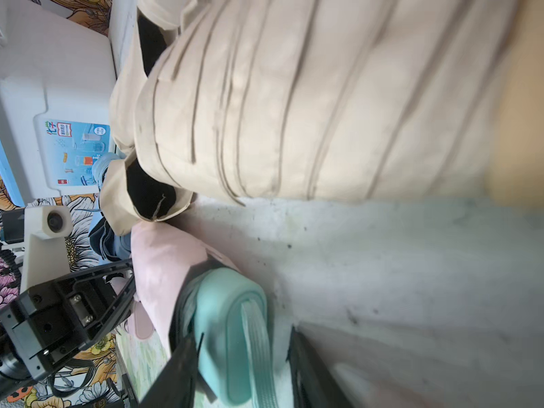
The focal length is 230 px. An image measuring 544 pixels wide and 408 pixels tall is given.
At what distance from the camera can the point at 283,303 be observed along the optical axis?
4.20 inches

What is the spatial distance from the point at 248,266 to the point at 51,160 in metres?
0.502

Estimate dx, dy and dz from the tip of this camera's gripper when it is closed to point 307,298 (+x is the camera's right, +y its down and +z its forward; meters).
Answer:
(0.026, -0.018, 0.004)

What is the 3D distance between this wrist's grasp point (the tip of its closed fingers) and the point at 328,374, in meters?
0.036

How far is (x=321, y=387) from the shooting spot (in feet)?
0.211

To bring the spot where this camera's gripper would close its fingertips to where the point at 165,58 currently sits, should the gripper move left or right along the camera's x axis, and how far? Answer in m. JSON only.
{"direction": "left", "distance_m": 0.033}

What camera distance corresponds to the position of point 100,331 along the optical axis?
0.630ft

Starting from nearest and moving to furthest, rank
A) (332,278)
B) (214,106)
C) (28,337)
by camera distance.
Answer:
(214,106)
(332,278)
(28,337)

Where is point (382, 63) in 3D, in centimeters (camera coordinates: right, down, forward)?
(1.8, -2.2, 4.3)

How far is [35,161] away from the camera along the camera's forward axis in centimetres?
37.5

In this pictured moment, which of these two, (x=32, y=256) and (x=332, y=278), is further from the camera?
(x=32, y=256)

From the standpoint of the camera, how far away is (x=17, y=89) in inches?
11.19

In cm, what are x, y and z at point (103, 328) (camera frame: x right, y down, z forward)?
(-15.9, 11.0, 19.3)

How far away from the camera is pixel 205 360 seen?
8.6 cm

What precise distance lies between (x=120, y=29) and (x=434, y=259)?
0.502 metres

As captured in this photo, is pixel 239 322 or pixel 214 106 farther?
pixel 239 322

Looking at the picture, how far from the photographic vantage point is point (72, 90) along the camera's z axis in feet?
1.085

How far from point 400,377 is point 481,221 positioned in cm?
4.8

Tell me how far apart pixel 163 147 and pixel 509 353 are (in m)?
0.116

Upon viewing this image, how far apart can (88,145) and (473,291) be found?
1.802 feet

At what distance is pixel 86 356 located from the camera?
59.5cm

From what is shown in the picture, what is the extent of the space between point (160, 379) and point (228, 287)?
38 mm

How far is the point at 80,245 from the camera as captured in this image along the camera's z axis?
24.57 inches

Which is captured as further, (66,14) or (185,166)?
(66,14)

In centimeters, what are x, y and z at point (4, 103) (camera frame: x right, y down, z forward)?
(-38.2, -13.4, 28.6)

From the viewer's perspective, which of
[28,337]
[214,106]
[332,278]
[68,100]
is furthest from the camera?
[68,100]

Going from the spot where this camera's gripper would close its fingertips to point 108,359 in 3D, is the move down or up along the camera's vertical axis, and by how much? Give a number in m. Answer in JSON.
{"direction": "down", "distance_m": 0.392}
